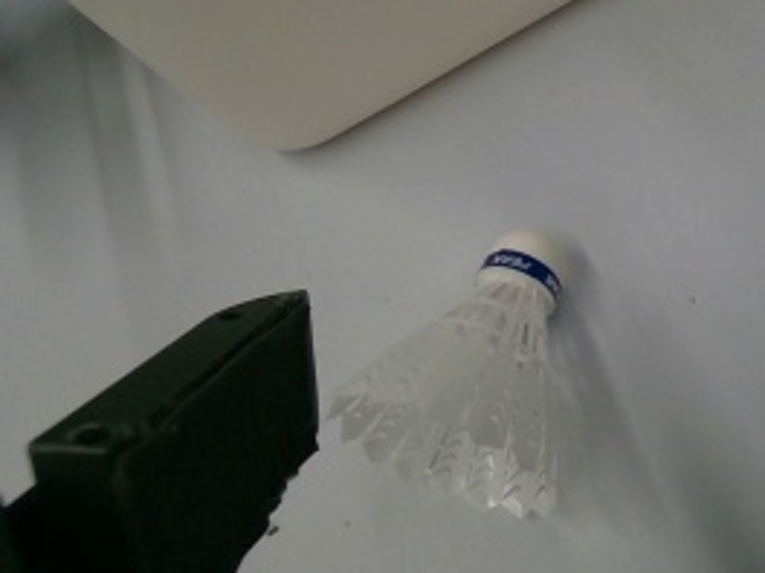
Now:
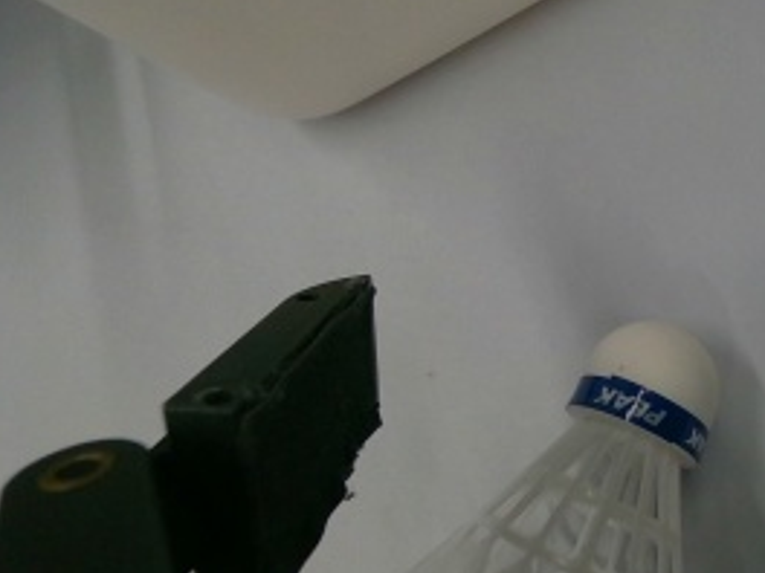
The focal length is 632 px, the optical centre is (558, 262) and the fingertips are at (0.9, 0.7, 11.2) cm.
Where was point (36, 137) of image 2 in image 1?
[67, 181]
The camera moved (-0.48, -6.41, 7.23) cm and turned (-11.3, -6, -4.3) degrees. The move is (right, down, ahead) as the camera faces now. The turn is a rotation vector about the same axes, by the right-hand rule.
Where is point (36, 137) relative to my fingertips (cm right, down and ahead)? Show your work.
In image 1: (67, 181)
Lens distortion: small
Without the rotation = (67, 181) rotated by (11.3, 6, 4.3) degrees = (156, 26)
Disparity in x = 156 - 36 = 120 px
Pixels from centre = 156 - 558 = -402 px
Depth = (focal length * move right - pixels from centre * move ahead) / disparity = (632 * (-0.48) - (-402) * 7.23) / 120 = (-303.36 - (-2906.46)) / 120 = 2603.1 / 120 = 21.7 cm
Right of the camera ≈ -18.1 cm
Down from the camera ≈ -4.4 cm
From the fingertips = (right, down, depth) - fingertips = (-18.1, -4.4, 21.7) - (0.9, 0.7, 11.2) = (-19.0, -5.1, 10.5) cm
Would the fingertips close on that exact spot? no
